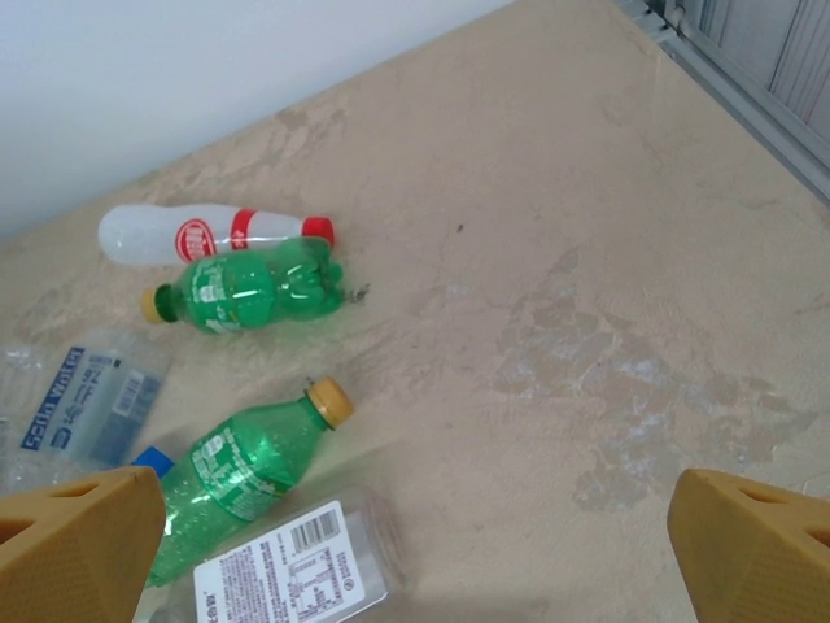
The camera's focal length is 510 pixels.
### how do i move the hand so it points straight at the white label at (279,573), left/right and up/down
A) 7.3 cm left, 17.5 cm down B) 7.3 cm right, 17.5 cm down C) 7.3 cm left, 17.5 cm up D) 7.3 cm right, 17.5 cm up
A) 7.3 cm left, 17.5 cm down

### Is the red cap at (318,230) leftward or rightward of the gripper?
A) left B) right
A) left

### How far ahead of your fingertips is the red cap at (318,230), counting only the way the gripper faces?
A) 31.9 cm B) 21.5 cm
A) 31.9 cm

